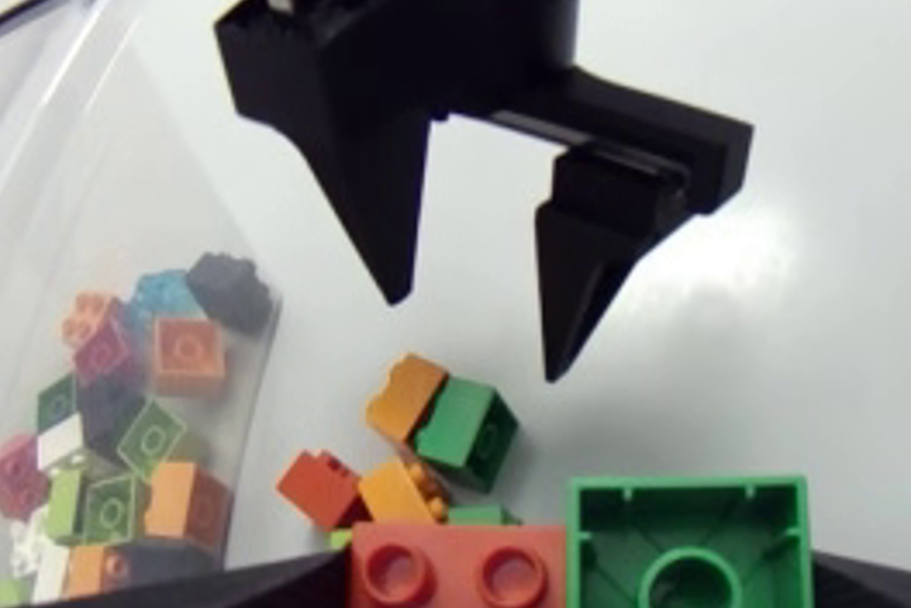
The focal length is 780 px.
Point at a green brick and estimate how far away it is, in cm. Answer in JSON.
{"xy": [688, 589], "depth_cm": 9.6}
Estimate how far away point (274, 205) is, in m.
0.390
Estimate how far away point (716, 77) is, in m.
0.363
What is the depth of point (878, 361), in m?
0.281
